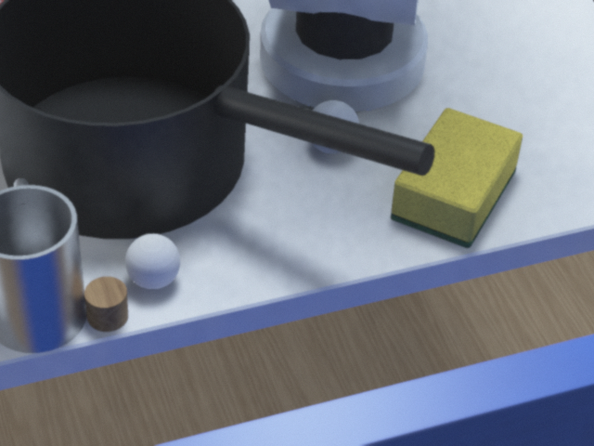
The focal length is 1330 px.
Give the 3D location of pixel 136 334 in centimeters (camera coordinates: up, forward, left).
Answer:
(-7.8, 93.8, 11.3)

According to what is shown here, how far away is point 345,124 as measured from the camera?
2.951ft

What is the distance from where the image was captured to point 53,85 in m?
1.11

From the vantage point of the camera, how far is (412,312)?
2.02m

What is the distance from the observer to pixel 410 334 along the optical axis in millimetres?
1986

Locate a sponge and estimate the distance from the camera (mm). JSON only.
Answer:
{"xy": [458, 178], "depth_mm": 1003}

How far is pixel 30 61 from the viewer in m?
1.07

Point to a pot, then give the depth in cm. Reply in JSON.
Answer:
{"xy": [140, 83], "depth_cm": 112.7}

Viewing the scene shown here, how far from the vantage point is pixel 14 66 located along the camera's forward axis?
1054 mm

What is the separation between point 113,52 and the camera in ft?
3.65

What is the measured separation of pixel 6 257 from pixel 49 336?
0.269 feet

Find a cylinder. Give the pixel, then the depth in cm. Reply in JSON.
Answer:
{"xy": [106, 304], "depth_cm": 92.0}

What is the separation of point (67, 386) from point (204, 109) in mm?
1034

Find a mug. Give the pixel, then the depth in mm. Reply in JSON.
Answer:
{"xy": [32, 284], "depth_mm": 872}

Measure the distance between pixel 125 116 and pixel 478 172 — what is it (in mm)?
296

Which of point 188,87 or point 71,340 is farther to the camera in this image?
point 188,87

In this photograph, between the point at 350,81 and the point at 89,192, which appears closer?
the point at 89,192

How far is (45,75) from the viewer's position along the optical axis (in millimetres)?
1095

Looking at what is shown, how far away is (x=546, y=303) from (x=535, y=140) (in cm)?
97.9

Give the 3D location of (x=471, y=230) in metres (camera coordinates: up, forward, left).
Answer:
(-0.006, 0.994, -0.131)
